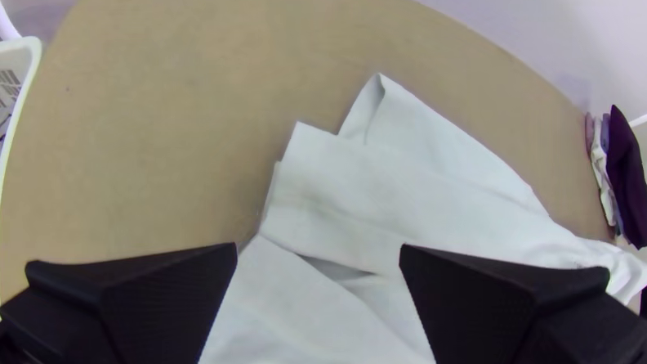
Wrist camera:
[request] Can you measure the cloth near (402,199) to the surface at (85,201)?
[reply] About 10.0 inches.
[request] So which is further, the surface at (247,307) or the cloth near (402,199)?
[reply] The cloth near (402,199).
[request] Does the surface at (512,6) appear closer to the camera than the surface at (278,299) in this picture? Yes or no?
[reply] No.
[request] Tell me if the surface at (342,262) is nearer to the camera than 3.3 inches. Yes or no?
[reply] No.
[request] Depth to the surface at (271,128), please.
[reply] About 8.4 inches.
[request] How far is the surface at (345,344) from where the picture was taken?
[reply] About 7.8 inches.
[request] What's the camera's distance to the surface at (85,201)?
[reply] About 6.2 inches.
